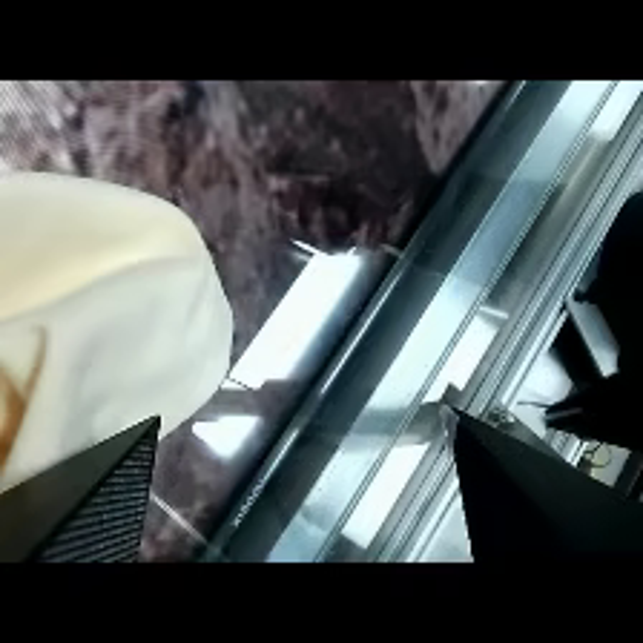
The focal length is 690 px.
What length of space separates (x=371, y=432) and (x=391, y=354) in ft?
0.155

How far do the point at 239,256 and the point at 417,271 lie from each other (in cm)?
13.4

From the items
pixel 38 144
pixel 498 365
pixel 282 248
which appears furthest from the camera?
pixel 498 365

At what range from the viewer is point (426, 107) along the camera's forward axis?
0.391m

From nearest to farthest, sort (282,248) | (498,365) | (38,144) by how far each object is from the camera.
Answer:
(38,144)
(282,248)
(498,365)

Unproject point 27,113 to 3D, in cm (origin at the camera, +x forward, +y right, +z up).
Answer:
(25.3, -10.0, 8.1)

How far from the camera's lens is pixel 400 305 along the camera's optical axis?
0.414 metres

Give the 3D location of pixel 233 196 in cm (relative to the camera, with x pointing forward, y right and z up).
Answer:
(32.0, -3.0, 6.3)

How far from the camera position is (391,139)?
38.0 centimetres

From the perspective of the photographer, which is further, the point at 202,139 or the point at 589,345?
the point at 589,345

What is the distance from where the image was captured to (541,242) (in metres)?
0.477

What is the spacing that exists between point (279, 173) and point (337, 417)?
145 millimetres

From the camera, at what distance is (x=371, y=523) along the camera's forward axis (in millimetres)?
435

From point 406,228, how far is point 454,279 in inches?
1.77

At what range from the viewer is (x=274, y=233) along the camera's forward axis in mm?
342

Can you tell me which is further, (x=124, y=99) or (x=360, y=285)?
(x=360, y=285)

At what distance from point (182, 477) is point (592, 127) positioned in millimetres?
368

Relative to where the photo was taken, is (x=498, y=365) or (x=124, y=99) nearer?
(x=124, y=99)

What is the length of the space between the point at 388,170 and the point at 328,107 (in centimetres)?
5.9

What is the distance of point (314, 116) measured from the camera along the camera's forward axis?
1.116 feet

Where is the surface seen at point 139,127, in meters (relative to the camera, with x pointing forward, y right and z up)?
(0.283, -0.066, 0.084)

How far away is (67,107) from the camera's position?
262mm

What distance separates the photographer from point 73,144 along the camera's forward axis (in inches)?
10.52
